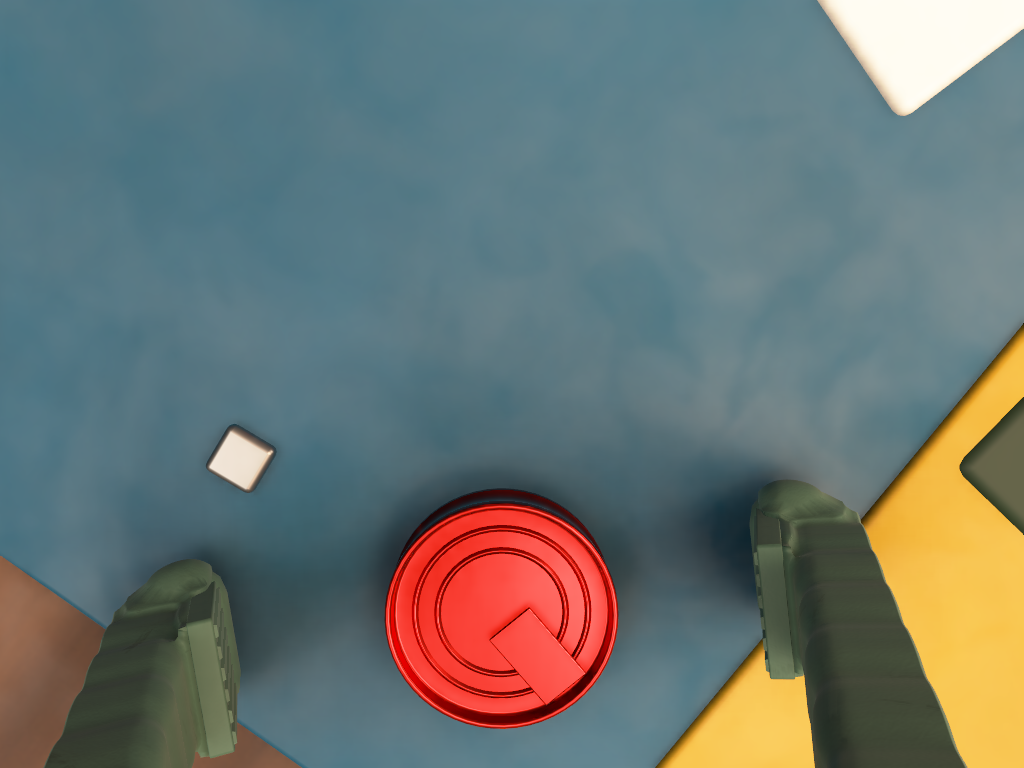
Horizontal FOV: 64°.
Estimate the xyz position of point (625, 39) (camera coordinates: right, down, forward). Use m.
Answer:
(0.030, -0.091, 0.216)

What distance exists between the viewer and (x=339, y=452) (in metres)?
0.226

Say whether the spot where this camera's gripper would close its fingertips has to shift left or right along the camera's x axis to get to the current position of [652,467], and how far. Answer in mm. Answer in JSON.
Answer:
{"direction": "right", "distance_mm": 44}

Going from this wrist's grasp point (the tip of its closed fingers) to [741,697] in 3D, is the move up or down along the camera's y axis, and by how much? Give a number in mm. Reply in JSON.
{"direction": "down", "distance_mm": 32}

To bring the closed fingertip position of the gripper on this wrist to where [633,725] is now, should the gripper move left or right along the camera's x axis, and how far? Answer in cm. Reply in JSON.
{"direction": "right", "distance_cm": 4.0}

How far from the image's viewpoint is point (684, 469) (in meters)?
0.228

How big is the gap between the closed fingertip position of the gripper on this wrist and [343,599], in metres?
0.043

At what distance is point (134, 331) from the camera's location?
8.72 inches

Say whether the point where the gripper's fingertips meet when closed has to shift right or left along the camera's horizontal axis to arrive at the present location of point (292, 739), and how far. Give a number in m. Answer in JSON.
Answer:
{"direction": "left", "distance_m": 0.058}

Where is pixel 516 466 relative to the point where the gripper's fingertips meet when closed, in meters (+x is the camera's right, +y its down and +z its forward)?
(0.006, -0.034, 0.001)

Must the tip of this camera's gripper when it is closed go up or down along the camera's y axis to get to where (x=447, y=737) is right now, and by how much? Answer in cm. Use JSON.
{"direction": "down", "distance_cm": 4.5}

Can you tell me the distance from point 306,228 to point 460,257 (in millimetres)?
42

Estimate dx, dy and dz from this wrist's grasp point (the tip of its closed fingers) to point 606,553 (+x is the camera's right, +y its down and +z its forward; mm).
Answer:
(32, -9, 4)

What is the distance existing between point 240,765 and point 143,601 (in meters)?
0.070

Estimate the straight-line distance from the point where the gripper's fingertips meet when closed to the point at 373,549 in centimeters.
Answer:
3.6

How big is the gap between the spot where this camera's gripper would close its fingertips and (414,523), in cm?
2.9

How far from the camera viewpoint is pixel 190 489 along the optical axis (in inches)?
8.91

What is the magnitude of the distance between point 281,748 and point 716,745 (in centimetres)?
12.5

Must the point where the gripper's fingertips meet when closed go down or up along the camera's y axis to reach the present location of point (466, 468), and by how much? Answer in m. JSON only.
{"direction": "up", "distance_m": 0.033}

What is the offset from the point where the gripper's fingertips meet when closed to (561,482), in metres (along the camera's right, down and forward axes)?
(0.019, -0.029, 0.002)
